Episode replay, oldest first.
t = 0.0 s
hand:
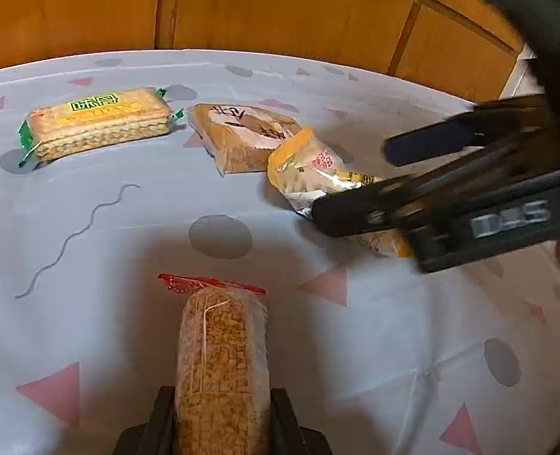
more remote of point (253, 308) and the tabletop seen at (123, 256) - the tabletop seen at (123, 256)
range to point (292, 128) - 10 inches
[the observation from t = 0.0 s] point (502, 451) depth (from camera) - 5 inches
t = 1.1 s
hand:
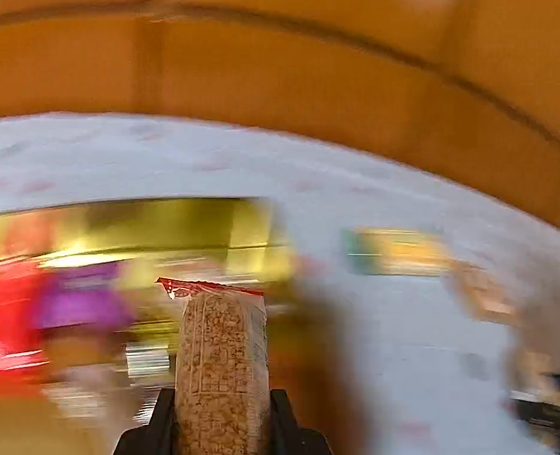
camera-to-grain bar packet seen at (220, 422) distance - 3 inches
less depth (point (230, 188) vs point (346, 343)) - point (346, 343)
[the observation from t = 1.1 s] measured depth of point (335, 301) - 11 inches
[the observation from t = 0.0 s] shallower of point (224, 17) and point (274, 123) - point (274, 123)
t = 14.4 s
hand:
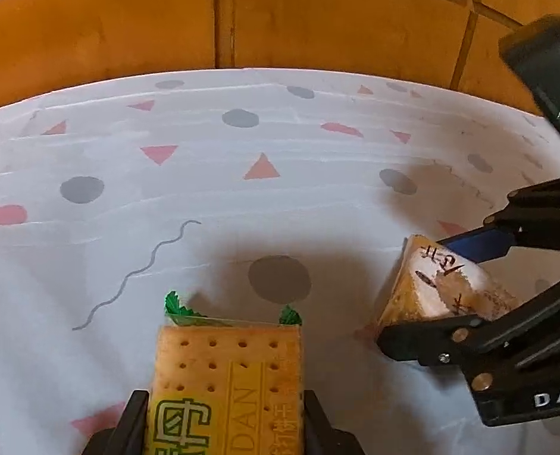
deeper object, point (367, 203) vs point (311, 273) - point (367, 203)
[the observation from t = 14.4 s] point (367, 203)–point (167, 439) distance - 8 inches
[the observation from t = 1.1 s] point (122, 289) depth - 8 inches
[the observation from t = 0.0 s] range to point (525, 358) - 7 inches
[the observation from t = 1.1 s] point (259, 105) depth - 19 inches
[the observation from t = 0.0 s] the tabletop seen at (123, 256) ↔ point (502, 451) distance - 8 inches
